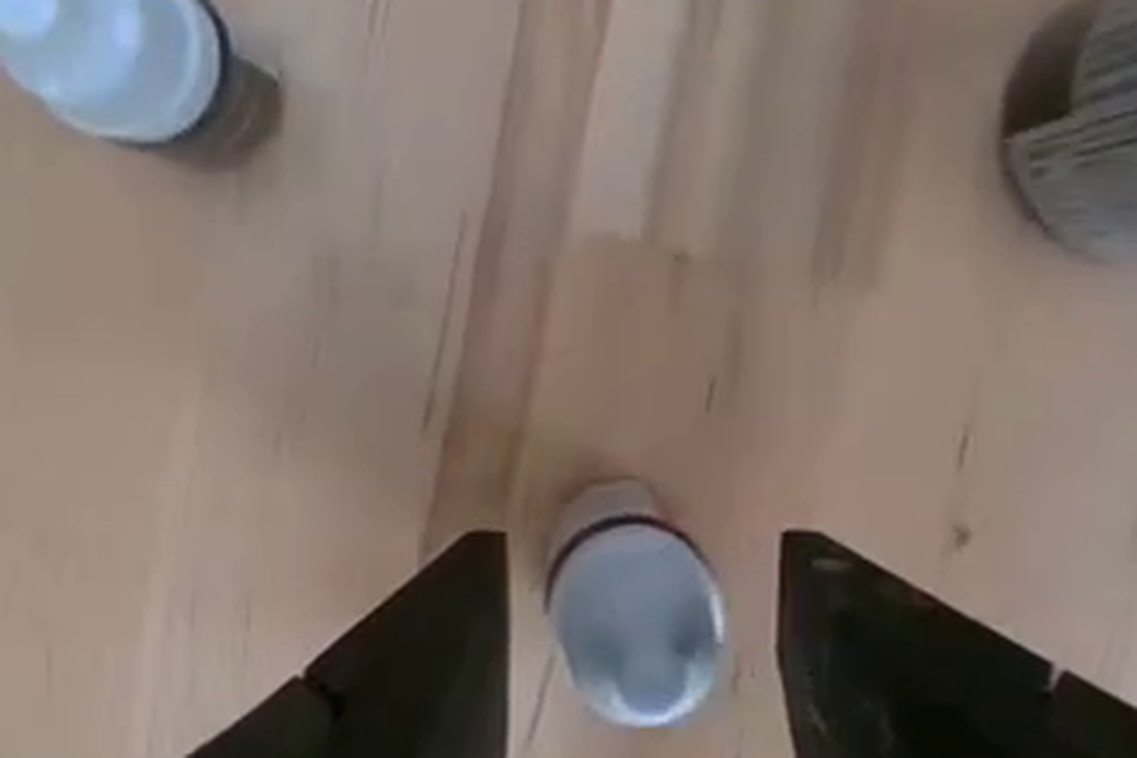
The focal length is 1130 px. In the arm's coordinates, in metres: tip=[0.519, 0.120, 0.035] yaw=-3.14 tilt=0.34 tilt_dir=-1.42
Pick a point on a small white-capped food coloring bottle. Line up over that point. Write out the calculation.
Small white-capped food coloring bottle: pixel (631, 610)
Going straight down, the gripper lands at: (655, 571)
Gap right in the image: about -0.002 m
Gap up in the image: about -0.004 m
Image right, in the arm's axes = (cos(yaw), sin(yaw)) = (cos(-3.14), sin(-3.14)) = (-1.000, -0.002)
Image up, in the arm's axes = (-sin(yaw), cos(yaw)) = (0.002, -1.000)
Move = gap right * image right + gap up * image up = -0.002 * (-1.000, -0.002) + (-0.004) * (0.002, -1.000) = (0.002, 0.004) m
New position = tip + move = (0.519, 0.120) + (0.002, 0.004) = (0.521, 0.124) m
Length of the move = sqrt(0.002^2 + 0.004^2) = 0.004 m
Lined up before moving (within 0.02 m)? 0.004 < 0.02, so yes
